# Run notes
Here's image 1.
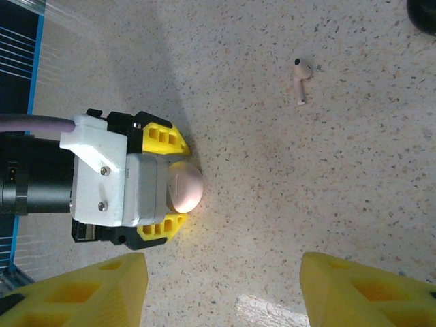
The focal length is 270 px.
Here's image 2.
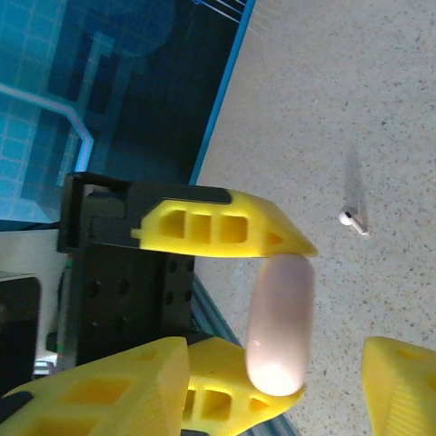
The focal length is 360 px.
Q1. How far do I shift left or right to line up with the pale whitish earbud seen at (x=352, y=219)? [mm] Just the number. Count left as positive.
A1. -68

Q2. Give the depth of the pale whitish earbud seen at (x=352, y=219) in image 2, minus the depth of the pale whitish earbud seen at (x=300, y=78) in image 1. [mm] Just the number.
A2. 104

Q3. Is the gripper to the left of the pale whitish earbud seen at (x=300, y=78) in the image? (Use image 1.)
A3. Yes.

